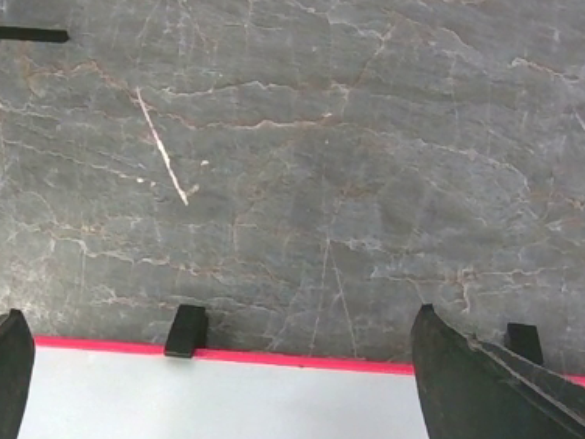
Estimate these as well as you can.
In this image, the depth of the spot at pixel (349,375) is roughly 12 in.
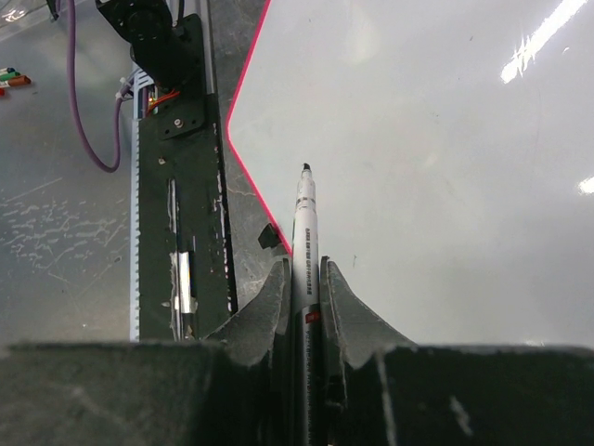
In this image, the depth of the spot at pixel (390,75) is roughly 10 in.
